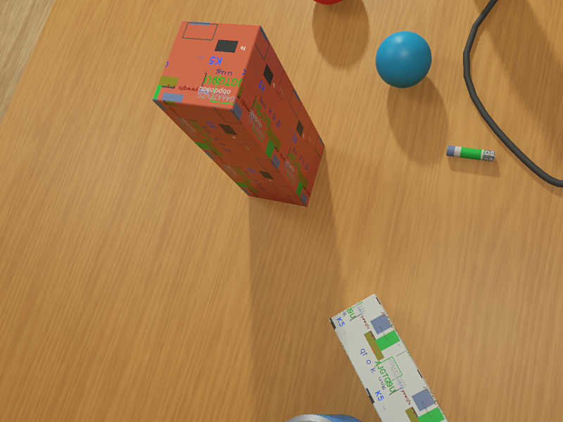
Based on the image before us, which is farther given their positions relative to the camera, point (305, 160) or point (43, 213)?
point (43, 213)

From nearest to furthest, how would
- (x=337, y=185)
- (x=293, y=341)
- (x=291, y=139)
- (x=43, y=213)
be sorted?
(x=291, y=139)
(x=293, y=341)
(x=337, y=185)
(x=43, y=213)

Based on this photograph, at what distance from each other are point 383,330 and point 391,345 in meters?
0.015

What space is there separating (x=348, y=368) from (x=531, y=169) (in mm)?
253

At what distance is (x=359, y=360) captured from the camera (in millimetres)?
486

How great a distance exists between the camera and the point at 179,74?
0.426 m

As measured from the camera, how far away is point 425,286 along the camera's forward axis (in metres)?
0.527

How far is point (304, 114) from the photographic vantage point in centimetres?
53.4

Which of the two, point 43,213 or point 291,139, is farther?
point 43,213

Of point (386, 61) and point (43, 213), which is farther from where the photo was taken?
point (43, 213)

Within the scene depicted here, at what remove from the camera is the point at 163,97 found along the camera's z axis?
42.4 centimetres

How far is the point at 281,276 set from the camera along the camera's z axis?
1.879 feet

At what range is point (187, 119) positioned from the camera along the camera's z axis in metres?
0.446

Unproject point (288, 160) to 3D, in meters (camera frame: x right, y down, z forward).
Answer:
(0.007, -0.047, 0.518)

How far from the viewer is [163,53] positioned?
0.720 m

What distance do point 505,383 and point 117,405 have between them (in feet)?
1.239

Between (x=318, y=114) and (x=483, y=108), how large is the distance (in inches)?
6.76

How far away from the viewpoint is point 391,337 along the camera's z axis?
48.5 cm

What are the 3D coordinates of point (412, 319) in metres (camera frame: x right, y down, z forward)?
(0.121, 0.100, 0.521)

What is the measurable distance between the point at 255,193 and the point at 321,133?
98 millimetres

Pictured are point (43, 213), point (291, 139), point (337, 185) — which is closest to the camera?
point (291, 139)

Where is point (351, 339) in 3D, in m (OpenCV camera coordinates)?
(0.061, 0.113, 0.494)

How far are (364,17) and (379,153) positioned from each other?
0.173m
